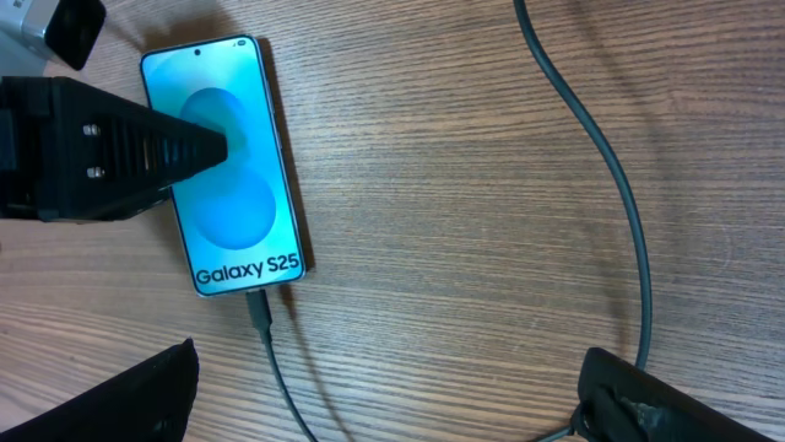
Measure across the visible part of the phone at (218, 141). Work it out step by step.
Real span ~ 14.6 cm
Edges: (196, 44), (253, 287)
Span in pixels = sqrt((253 - 196)**2 + (287 - 44)**2) = 250 px
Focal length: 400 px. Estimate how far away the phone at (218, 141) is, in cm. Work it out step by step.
Distance from the camera = focal length * real span / span in pixels = 400 * 14.6 / 250 = 23.4 cm
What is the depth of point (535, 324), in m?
0.203
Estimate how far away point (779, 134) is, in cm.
15.5
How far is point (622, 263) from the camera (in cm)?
18.3
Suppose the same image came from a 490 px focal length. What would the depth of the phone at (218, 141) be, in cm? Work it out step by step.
Distance from the camera = focal length * real span / span in pixels = 490 * 14.6 / 250 = 28.6 cm
